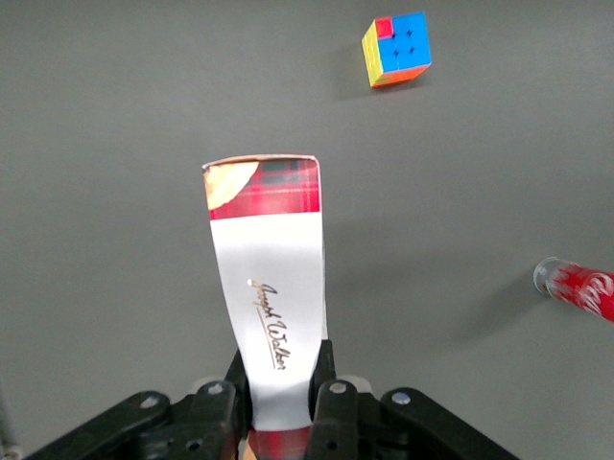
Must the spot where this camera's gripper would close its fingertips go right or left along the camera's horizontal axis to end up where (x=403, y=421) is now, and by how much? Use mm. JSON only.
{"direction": "right", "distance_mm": 37}

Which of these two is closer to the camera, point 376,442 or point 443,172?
point 376,442

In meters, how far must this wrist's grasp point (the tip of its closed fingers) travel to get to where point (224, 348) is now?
0.322

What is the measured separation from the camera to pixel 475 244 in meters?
0.469

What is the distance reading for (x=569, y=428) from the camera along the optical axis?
51.4 centimetres

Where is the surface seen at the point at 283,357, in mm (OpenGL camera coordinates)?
(-10, -45, -136)

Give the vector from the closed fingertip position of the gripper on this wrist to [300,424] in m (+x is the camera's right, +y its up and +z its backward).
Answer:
(0.009, -0.018, 0.026)

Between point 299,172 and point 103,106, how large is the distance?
0.382 meters

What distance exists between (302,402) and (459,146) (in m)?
0.402

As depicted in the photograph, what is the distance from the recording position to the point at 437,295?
0.473m

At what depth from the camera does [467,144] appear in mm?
451

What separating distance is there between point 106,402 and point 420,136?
0.502m

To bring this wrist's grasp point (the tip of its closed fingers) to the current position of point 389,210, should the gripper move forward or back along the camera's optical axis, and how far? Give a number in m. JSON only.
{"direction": "forward", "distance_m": 0.290}

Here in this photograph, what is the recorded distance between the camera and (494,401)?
499mm

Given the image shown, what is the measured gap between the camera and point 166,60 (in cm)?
41.1

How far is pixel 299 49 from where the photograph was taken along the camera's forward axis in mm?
421

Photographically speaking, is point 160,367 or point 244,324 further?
point 160,367

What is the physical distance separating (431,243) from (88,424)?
0.423 meters

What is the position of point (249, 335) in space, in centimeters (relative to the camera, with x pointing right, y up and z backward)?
(-2.2, -3.7, -13.5)

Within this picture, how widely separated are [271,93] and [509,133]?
11.58 inches

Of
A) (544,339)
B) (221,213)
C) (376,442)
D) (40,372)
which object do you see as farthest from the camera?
(544,339)

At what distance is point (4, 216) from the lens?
41.7 centimetres

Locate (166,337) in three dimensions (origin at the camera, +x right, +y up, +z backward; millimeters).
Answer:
(-174, -125, -451)

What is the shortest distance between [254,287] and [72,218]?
0.387 meters

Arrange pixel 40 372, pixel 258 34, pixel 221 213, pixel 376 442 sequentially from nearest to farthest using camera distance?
1. pixel 376 442
2. pixel 221 213
3. pixel 258 34
4. pixel 40 372

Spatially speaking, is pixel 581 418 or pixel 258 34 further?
pixel 581 418

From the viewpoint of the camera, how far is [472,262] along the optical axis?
47.2 centimetres
